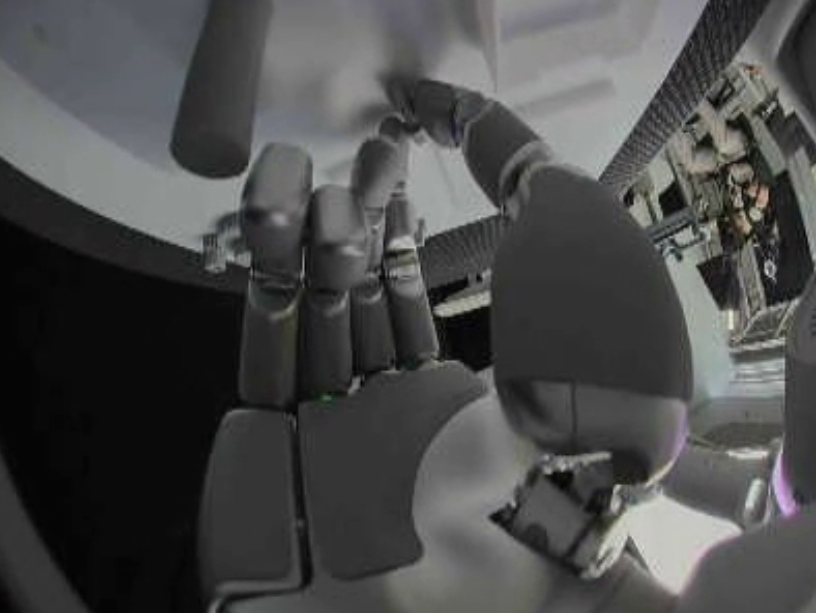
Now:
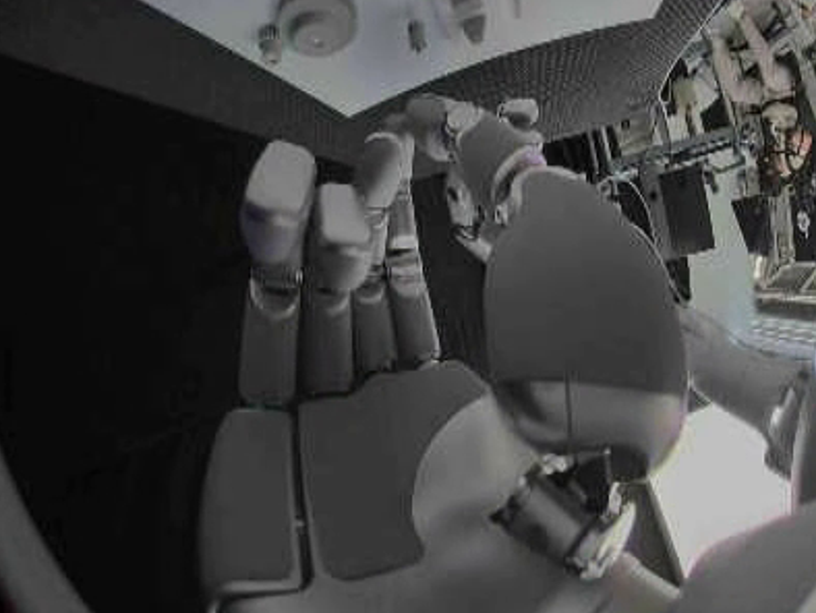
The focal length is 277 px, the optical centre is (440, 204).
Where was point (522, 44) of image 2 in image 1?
[466, 222]
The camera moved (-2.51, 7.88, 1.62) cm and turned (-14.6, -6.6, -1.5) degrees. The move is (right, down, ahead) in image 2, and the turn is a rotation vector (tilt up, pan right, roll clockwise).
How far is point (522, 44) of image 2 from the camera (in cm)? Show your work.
In image 1: (466, 222)
Lens distortion: too large to triangulate
Estimated depth ≈ 27.1 cm
